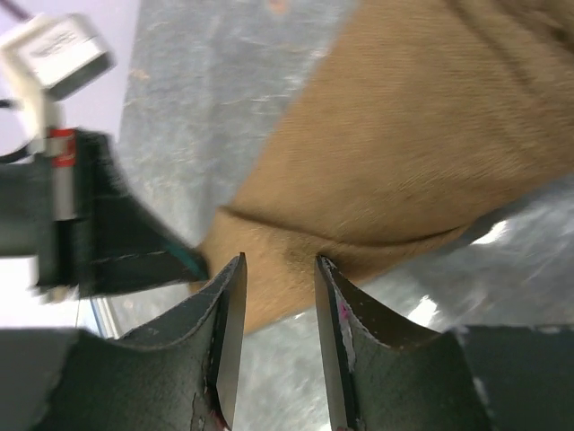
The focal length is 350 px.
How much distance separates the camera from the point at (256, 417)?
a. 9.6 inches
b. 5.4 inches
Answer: a.
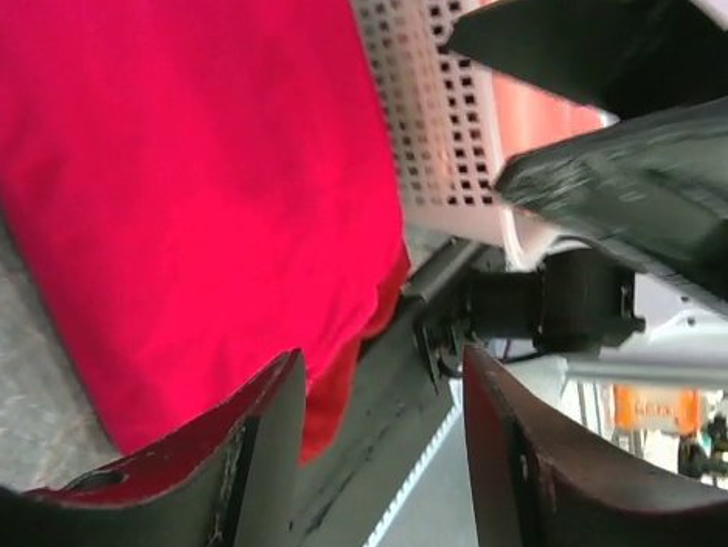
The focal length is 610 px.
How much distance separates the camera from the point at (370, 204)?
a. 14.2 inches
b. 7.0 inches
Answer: a.
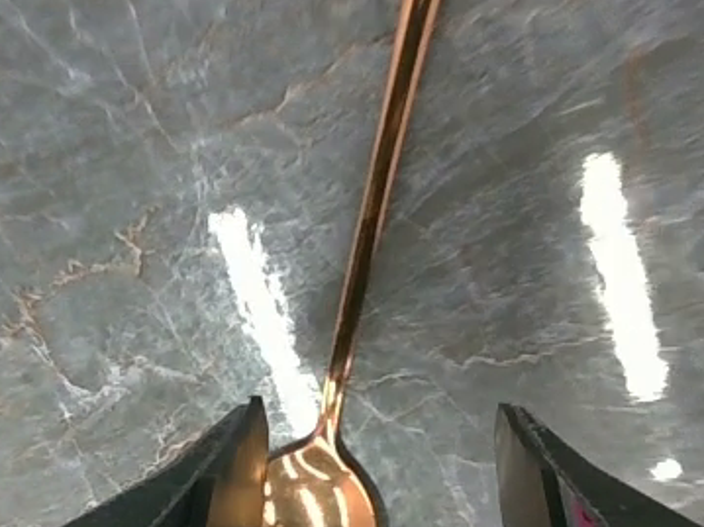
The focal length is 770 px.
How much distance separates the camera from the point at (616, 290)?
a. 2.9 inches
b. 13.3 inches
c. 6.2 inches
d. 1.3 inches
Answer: c.
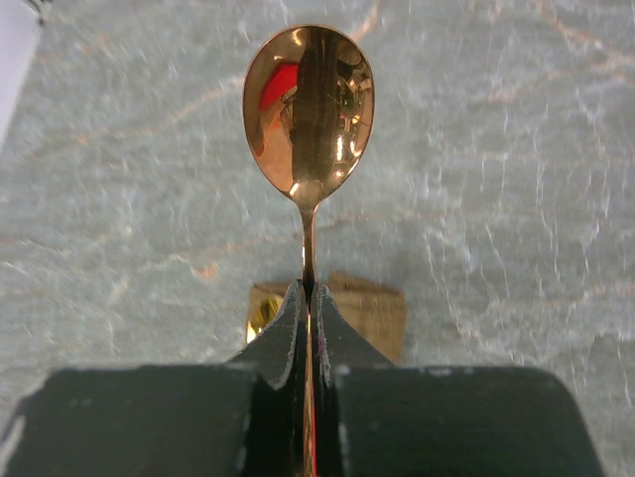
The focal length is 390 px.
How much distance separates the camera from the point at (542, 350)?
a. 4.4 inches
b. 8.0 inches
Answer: b.
